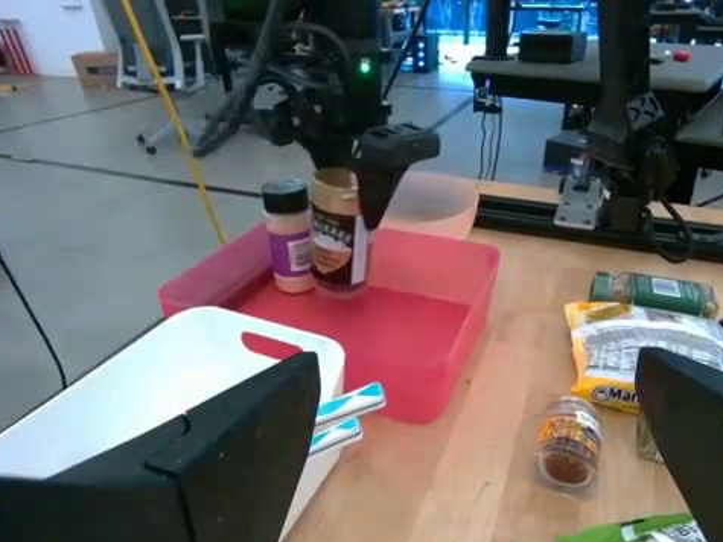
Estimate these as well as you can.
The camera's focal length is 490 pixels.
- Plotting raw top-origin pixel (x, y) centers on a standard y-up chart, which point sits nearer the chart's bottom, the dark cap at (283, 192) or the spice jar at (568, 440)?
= the dark cap
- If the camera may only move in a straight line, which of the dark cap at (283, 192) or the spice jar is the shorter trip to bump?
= the spice jar
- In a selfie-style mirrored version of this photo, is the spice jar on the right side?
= no
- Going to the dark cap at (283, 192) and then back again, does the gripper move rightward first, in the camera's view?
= no
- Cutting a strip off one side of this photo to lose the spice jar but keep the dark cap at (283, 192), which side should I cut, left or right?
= right
